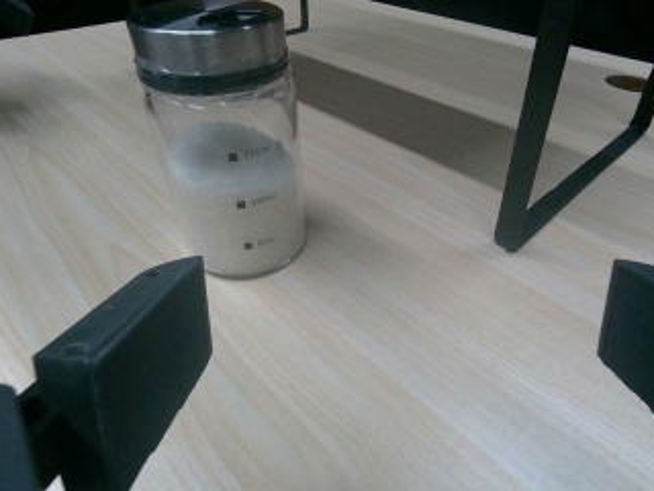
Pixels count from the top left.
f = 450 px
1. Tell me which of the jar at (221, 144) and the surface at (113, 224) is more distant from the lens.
surface at (113, 224)
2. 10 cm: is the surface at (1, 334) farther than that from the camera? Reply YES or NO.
YES
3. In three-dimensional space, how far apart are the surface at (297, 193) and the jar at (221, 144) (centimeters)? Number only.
4.9
